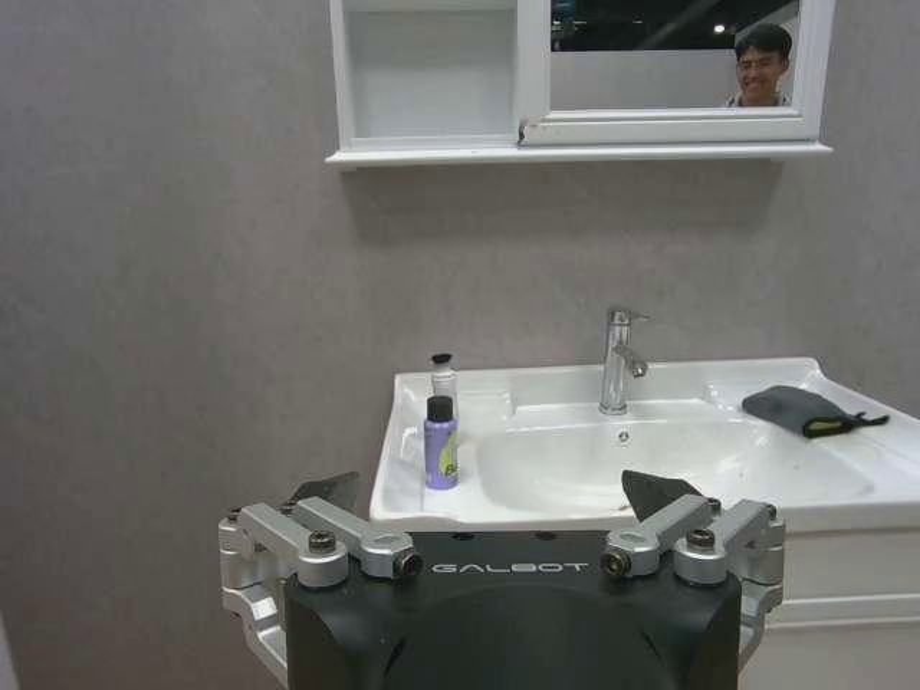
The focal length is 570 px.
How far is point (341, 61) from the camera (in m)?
0.890
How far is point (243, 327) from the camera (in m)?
1.033
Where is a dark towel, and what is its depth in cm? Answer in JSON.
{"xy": [801, 410], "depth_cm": 92.1}
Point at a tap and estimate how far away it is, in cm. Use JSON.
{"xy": [618, 361], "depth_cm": 100.6}
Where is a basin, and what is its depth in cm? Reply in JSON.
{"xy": [647, 460], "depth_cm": 98.0}
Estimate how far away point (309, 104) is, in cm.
94.8
